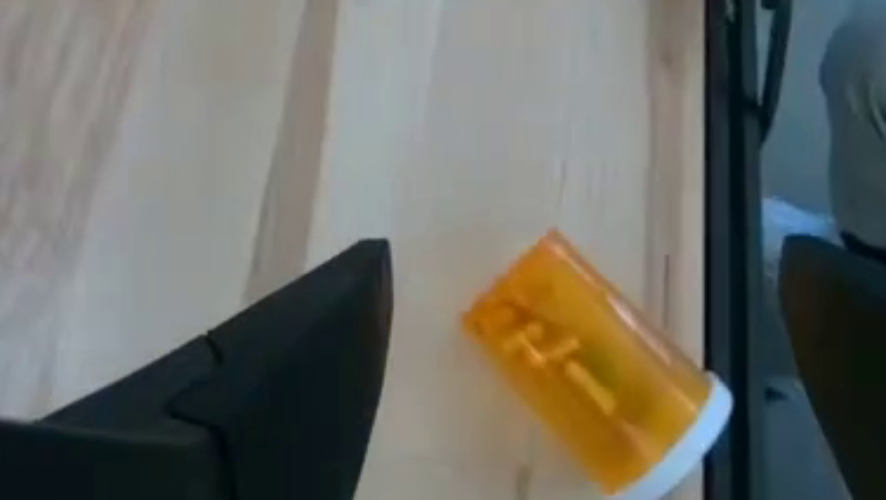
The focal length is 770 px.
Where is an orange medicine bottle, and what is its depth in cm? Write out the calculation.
Location: (616, 390)
Edges: (500, 277), (691, 469)
Size in the image = sqrt((691 - 500)**2 + (469 - 277)**2) = 271 px
Physical size ~ 6.8 cm
Depth = focal length * physical size / size in the image = 770 * 6.8 / 271 = 19.3 cm
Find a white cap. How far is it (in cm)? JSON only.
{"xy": [658, 482], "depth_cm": 18.6}
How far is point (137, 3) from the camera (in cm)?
23.3
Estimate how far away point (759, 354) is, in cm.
25.1
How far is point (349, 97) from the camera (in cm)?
24.2
